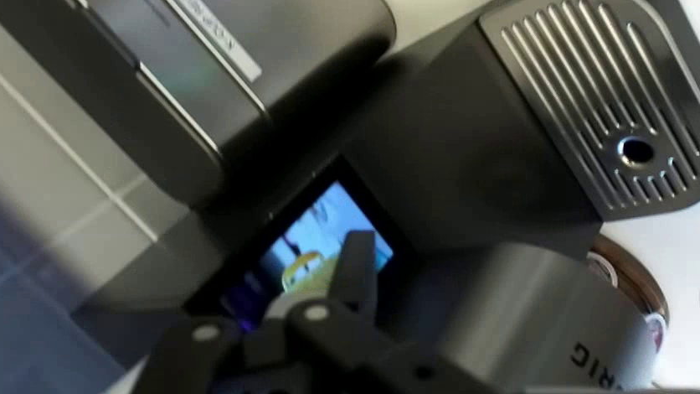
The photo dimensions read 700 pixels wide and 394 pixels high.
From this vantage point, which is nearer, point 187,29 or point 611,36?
point 611,36

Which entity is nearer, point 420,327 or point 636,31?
point 420,327

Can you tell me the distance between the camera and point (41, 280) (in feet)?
1.949

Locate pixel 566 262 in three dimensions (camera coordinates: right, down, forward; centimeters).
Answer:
(10.7, 3.3, 29.4)

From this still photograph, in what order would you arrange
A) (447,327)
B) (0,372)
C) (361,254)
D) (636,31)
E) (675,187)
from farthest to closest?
1. (0,372)
2. (675,187)
3. (636,31)
4. (447,327)
5. (361,254)

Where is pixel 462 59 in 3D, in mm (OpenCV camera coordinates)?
(84, -103, 451)

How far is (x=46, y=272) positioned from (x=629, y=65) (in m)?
0.528

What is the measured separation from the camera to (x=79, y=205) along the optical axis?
0.624 metres

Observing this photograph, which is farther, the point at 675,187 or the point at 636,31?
the point at 675,187

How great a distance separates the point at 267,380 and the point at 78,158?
1.883 ft

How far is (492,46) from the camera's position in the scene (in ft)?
1.490

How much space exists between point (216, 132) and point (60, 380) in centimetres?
30.9

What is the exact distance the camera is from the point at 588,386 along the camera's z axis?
260mm

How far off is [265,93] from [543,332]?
0.882 feet

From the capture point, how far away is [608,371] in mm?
268

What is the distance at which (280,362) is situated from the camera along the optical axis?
0.114m

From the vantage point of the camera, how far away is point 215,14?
1.458 ft

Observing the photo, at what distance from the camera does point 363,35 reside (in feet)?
1.709

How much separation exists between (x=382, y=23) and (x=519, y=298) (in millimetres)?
328

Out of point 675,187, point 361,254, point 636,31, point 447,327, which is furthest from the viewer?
point 675,187

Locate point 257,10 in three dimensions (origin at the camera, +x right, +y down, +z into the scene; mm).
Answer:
(-67, -138, 463)

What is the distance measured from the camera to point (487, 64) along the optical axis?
1.501 ft

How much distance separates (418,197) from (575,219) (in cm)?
14.8
